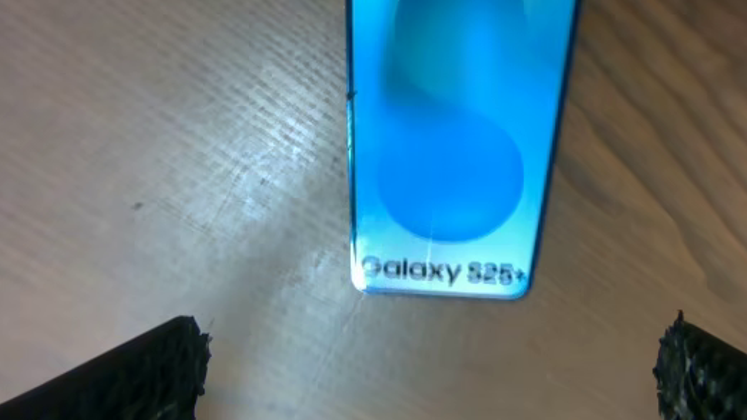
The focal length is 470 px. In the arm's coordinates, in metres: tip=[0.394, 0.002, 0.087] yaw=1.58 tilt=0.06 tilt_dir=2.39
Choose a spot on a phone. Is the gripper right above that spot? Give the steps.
Phone: at (455, 123)
Spot straight below the gripper: (423, 178)
Offset right in the image ≈ 0.011 m
Offset up in the image ≈ 0.022 m
Image right, in the arm's axes = (cos(yaw), sin(yaw)) = (cos(1.58), sin(1.58)) = (-0.009, 1.000)
Image up, in the arm's axes = (-sin(yaw), cos(yaw)) = (-1.000, -0.009)
Move = offset right * image right + offset up * image up = 0.011 * (-0.009, 1.000) + 0.022 * (-1.000, -0.009) = (-0.022, 0.011) m
Target = tip + move = (0.394, 0.002) + (-0.022, 0.011) = (0.372, 0.013) m
Length of the move = sqrt((-0.022)^2 + 0.011^2) = 0.025 m
Lined up (within 0.02 m)? 0.025 >= 0.02, so no
